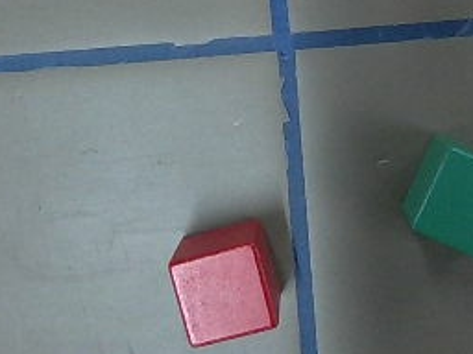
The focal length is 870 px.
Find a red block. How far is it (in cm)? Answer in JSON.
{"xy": [224, 273], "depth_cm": 45.7}
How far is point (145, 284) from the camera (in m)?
0.515
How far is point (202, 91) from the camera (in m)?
0.497
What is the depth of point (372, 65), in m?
0.493
